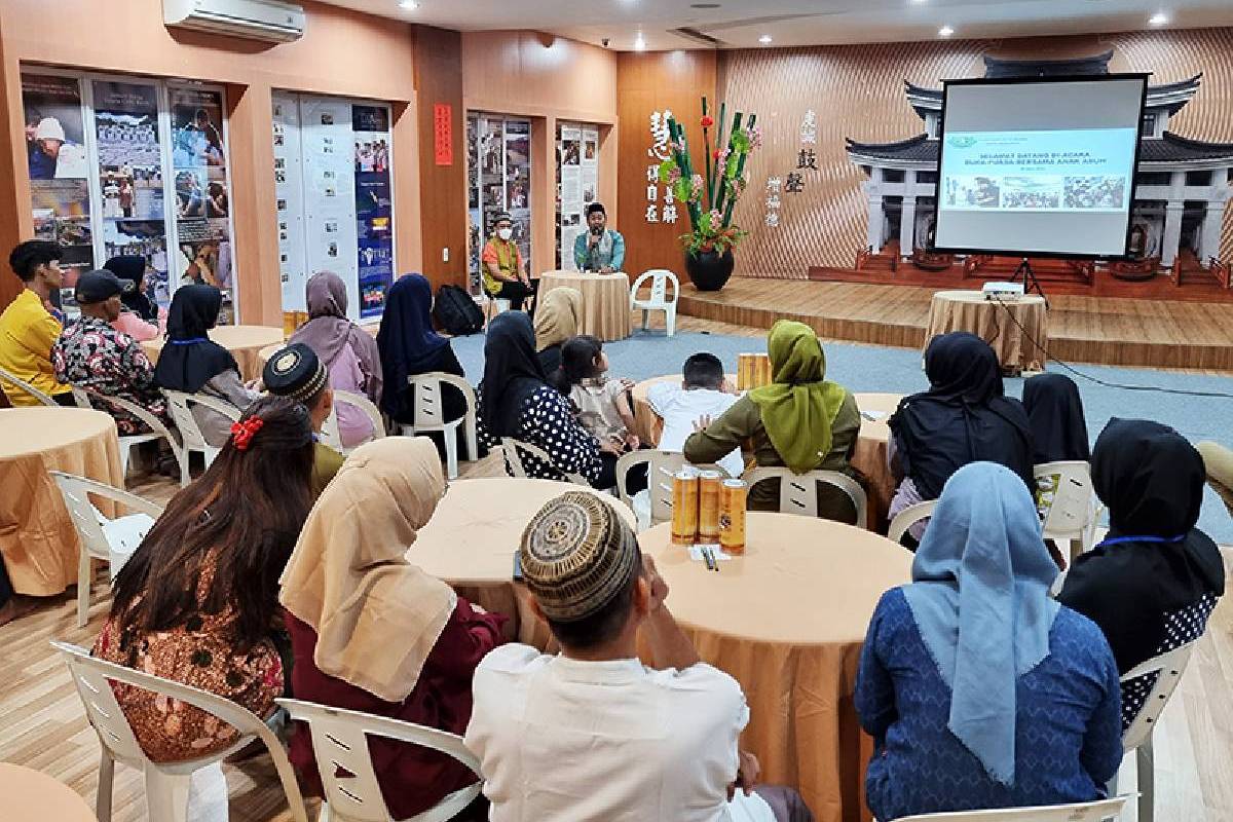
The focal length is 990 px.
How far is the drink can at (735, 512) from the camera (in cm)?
255.9
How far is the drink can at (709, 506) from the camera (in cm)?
260.2
